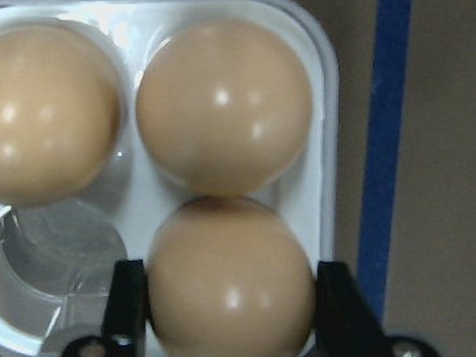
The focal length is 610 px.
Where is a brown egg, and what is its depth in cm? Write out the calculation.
Location: (229, 267)
Endpoints: (150, 294), (314, 294)
Span in pixels = 314 − 150 = 164 px
Actual span ≈ 3.8 cm
Distance = focal length × actual span ÷ span in pixels = 610 × 3.8 ÷ 164 = 14.1 cm
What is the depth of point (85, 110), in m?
0.136
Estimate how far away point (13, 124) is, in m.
0.130
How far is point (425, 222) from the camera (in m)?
0.192
